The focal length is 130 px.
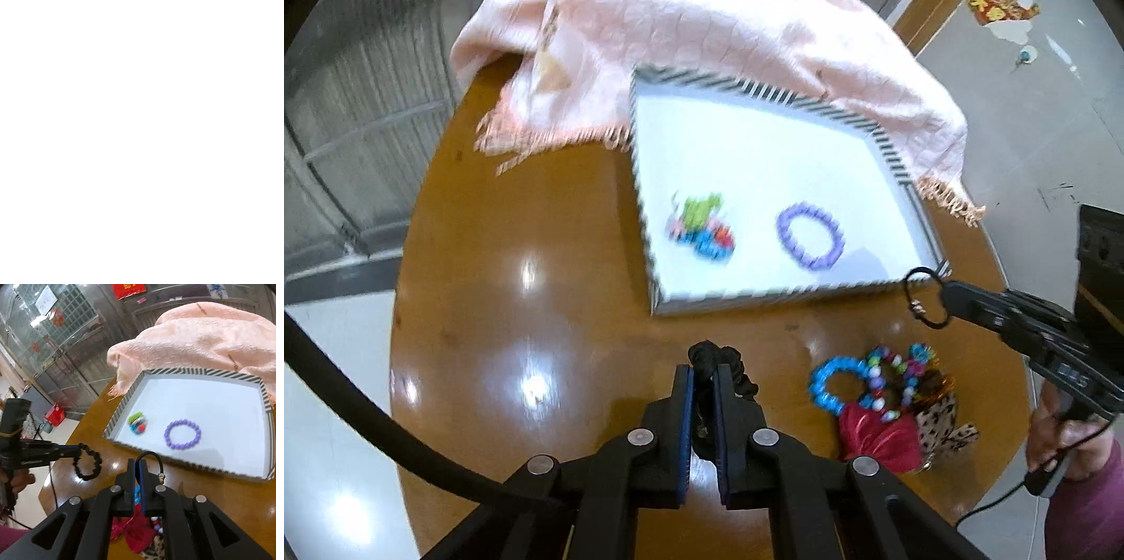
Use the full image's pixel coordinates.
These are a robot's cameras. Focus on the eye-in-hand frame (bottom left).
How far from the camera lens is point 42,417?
2.389 m

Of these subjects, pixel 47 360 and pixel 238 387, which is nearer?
pixel 238 387

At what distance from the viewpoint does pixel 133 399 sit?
33.8 cm

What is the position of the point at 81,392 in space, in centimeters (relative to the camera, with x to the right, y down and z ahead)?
(-70.4, -37.5, 150.9)

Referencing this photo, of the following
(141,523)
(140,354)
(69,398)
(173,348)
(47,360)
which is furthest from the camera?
(69,398)

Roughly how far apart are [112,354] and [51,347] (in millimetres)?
1105

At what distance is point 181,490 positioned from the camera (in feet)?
0.587

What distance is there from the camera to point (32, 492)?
1462 mm

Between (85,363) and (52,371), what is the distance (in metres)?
0.746

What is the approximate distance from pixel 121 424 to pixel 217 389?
0.247m

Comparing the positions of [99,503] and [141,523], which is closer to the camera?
[99,503]

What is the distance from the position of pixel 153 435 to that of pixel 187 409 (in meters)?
0.094

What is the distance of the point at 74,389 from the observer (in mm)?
1514

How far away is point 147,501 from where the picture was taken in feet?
0.227

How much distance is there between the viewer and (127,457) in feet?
0.852

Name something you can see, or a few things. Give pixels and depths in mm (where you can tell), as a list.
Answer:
- purple bead bracelet (183, 436)
- pink fringed cloth (215, 343): 258 mm
- striped tray (265, 403)
- thin black hair tie (153, 460)

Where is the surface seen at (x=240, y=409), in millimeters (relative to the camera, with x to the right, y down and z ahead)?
(212, -29, 206)

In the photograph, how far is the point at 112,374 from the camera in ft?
3.350
